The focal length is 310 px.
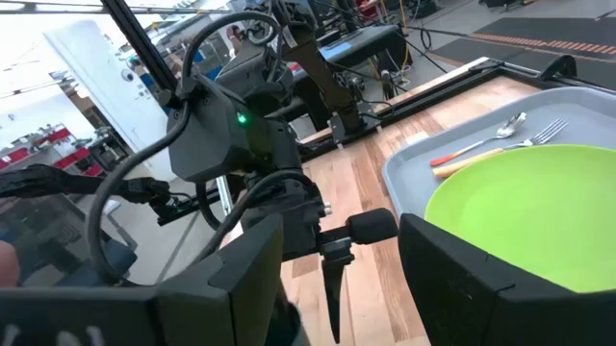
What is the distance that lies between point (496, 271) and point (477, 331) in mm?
13

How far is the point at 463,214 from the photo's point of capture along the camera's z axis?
0.437 metres

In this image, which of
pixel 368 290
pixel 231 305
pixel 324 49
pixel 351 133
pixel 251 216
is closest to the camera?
pixel 231 305

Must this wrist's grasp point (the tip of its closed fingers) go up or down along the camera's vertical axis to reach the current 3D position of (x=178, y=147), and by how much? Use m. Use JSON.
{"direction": "up", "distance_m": 0.040}

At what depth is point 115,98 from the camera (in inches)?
148.60

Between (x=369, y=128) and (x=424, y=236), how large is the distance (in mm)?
749

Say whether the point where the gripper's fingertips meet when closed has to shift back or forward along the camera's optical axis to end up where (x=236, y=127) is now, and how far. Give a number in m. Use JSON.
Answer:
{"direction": "forward", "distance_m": 0.119}

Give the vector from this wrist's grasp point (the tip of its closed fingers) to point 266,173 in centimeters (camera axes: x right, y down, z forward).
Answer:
(-5.1, -2.0, 16.9)

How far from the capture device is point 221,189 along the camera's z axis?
81.8cm

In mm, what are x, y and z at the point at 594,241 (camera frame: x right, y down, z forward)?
(297, 70, 325)

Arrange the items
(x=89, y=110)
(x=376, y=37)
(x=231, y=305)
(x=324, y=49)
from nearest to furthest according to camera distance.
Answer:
(x=231, y=305), (x=376, y=37), (x=324, y=49), (x=89, y=110)

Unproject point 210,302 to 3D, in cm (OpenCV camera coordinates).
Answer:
(-1.8, 2.3, 5.6)

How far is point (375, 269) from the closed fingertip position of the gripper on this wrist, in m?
0.351

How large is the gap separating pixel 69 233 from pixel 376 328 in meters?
2.428

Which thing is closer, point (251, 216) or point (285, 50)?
point (251, 216)

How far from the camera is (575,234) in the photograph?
34.2 cm

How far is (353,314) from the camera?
1.276ft

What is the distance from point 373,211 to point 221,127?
150 mm

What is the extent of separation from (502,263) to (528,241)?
1.194 ft

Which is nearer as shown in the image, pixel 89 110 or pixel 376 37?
pixel 376 37

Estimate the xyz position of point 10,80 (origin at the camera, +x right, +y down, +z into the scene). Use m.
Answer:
(-3.633, -1.148, 3.725)

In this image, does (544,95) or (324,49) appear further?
(324,49)

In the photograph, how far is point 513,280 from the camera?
61 millimetres

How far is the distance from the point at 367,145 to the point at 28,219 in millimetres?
2316

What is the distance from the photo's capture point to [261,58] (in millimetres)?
320

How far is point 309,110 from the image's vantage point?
1255mm

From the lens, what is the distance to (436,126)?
2.342 ft
